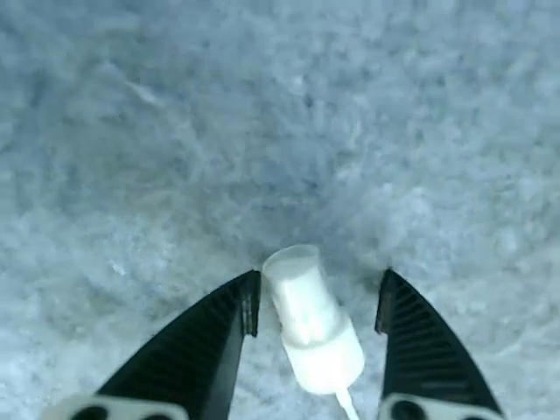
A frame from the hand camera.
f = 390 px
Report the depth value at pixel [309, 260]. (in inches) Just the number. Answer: 4.6
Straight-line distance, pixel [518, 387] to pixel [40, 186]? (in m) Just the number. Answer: 0.172
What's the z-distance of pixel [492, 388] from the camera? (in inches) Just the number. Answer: 5.4
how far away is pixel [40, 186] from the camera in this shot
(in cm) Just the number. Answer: 12.8
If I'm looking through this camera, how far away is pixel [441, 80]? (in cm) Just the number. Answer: 9.8
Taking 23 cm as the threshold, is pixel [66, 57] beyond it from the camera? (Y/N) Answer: N
